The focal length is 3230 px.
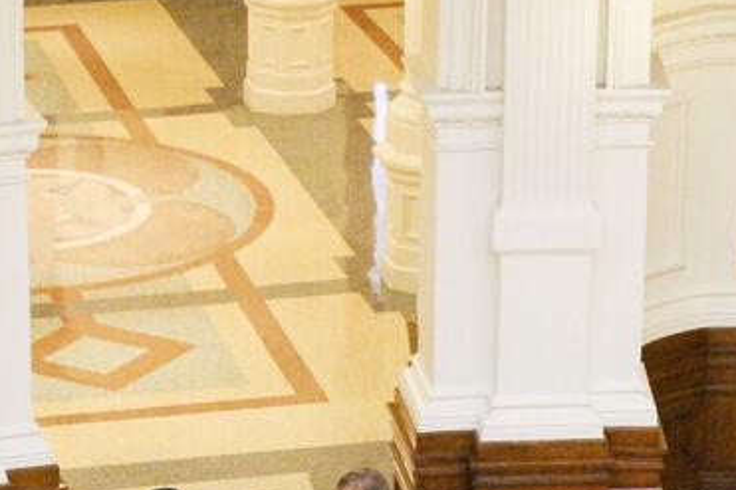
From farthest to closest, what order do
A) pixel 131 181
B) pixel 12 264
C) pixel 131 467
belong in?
pixel 131 181
pixel 131 467
pixel 12 264

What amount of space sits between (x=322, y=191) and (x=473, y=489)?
5.15 m

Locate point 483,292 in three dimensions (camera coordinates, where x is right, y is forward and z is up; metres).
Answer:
(0.40, 11.23, -0.17)

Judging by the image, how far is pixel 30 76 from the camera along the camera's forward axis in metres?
18.4

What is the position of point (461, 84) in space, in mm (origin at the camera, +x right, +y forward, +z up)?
(317, 11014, 547)

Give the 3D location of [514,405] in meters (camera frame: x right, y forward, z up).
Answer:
(0.51, 11.25, -0.56)

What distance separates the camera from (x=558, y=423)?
36.9 feet

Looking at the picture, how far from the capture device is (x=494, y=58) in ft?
36.1

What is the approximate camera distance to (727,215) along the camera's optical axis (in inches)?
486

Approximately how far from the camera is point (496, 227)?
11083 mm

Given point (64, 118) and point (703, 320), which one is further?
point (64, 118)

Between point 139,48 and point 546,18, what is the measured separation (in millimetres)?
8368

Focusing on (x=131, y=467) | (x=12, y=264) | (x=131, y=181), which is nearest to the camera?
(x=12, y=264)

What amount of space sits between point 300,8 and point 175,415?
4.69 metres

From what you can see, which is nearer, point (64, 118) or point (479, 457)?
point (479, 457)

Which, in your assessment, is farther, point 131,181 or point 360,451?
point 131,181

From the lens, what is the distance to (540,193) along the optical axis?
11075 millimetres

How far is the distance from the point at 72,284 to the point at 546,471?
4.31m

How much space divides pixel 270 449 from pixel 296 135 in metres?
4.45

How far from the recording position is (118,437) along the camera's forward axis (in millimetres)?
13148

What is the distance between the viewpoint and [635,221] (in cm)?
1119

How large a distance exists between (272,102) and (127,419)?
455 centimetres

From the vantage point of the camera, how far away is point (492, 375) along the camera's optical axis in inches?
445
